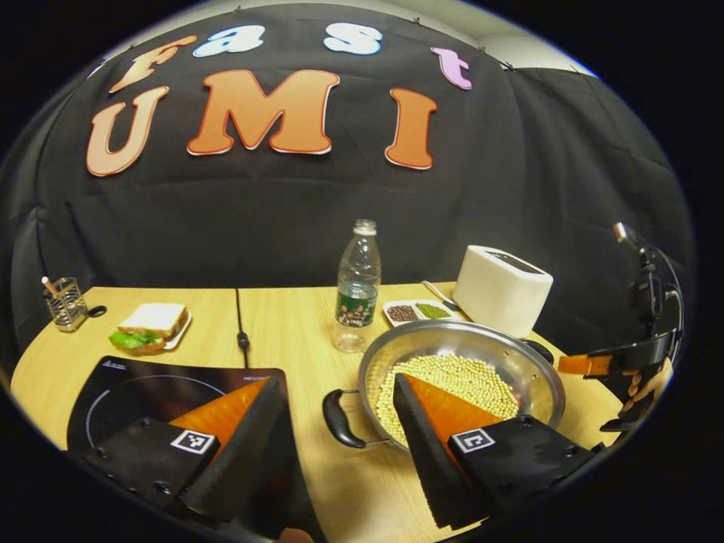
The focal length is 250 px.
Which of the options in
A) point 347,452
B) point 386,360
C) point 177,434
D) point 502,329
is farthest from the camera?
point 502,329

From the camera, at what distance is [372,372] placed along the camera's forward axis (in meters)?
0.26

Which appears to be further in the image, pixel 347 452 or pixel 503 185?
pixel 503 185

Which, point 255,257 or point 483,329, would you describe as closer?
point 483,329

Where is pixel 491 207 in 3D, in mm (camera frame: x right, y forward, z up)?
(501, 798, 276)

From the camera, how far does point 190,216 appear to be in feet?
1.60

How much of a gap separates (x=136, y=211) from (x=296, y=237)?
48.3 cm

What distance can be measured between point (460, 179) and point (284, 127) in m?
0.56

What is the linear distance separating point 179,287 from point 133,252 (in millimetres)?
197

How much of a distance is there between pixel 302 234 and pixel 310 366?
0.39 meters

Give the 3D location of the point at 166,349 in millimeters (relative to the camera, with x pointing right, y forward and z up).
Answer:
(-329, 291, -154)

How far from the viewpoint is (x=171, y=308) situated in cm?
35.4

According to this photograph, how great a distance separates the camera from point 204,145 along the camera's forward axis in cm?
42.5

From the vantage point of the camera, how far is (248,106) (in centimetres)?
41.8

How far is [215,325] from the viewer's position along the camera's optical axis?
0.39 meters

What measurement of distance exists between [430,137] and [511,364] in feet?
2.27

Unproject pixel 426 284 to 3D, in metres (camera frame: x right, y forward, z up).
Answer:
(0.193, 0.701, -0.044)

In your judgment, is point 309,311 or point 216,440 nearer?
point 216,440

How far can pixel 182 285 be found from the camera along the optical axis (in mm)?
547

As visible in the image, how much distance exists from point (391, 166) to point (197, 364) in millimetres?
683

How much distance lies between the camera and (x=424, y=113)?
0.57 meters

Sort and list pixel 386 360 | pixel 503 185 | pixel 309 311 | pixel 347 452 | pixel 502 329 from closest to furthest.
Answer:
pixel 347 452, pixel 386 360, pixel 502 329, pixel 309 311, pixel 503 185

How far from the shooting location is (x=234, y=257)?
570 millimetres
